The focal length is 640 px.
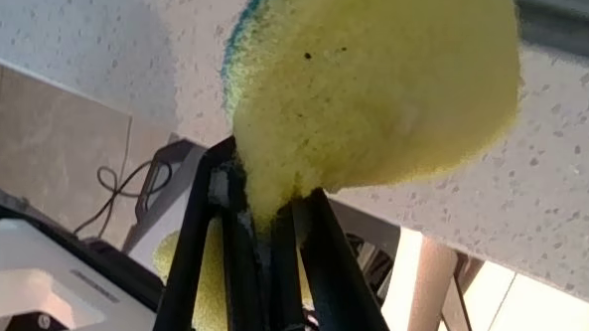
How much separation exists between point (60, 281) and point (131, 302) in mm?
54

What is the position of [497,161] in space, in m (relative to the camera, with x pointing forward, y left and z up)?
(0.318, -0.092, 0.002)

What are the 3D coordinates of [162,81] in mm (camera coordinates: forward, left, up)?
(367, 78, 49)

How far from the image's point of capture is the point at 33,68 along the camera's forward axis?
40.0cm

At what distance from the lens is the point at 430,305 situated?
1.023 m

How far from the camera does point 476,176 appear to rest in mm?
322

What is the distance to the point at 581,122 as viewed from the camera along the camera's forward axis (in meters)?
0.304

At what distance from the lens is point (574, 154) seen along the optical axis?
307 millimetres

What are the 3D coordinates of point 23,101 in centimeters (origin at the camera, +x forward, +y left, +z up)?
(151.4, 67.5, 16.0)

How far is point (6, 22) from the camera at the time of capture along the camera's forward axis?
398 millimetres

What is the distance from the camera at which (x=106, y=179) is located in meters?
1.451

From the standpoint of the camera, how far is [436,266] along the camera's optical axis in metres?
1.009

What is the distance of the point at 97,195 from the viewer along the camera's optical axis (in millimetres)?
1468

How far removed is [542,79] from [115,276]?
1.006ft
